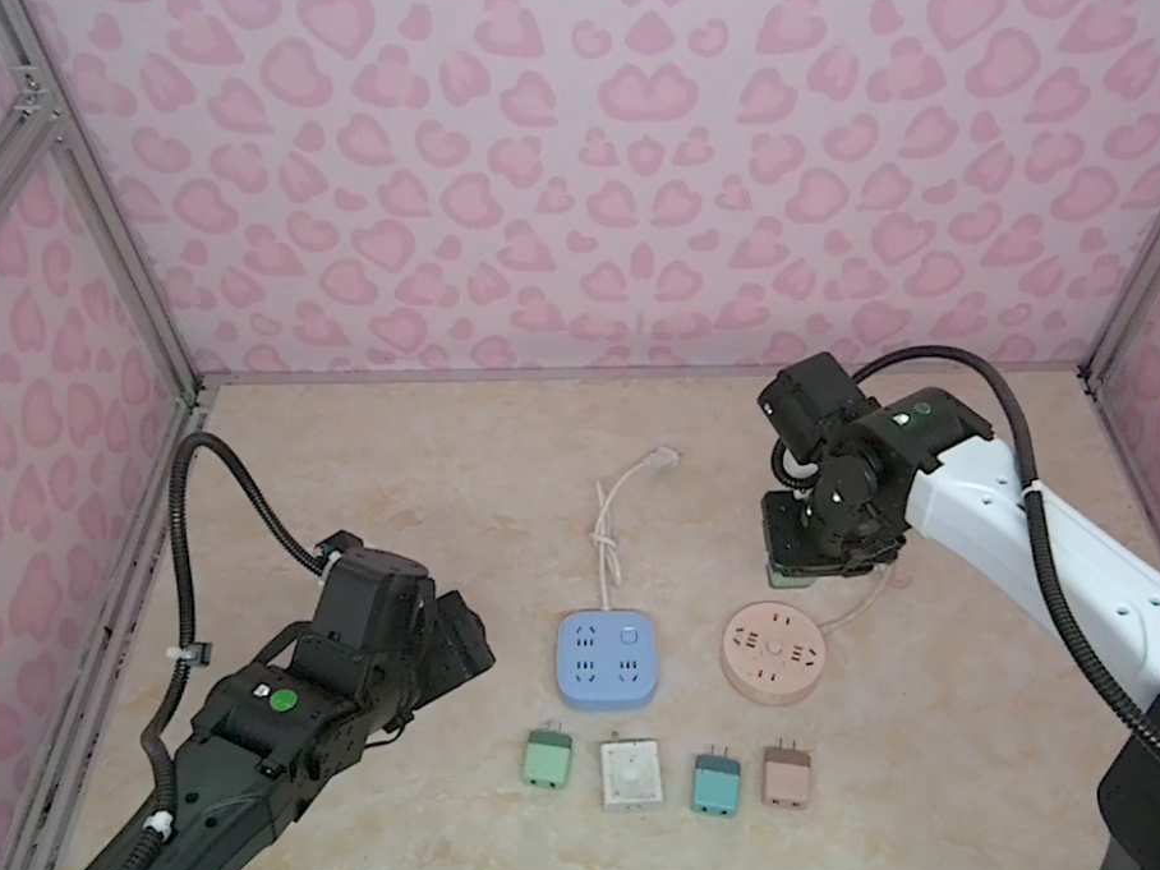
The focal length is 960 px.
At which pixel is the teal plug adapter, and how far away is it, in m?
(716, 787), 0.872 m
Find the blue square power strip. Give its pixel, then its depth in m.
(610, 661), 0.939 m
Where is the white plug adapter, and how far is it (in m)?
(634, 776), 0.871 m
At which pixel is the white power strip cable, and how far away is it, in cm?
(662, 456), 111.5 cm
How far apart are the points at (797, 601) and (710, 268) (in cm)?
41.0
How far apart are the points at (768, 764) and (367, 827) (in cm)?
37.3
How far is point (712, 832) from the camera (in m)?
0.86
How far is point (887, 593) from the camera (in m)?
1.01
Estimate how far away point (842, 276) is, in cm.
116.3
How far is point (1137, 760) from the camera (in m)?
0.48
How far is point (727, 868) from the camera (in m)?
0.85
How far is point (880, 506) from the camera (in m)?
0.59
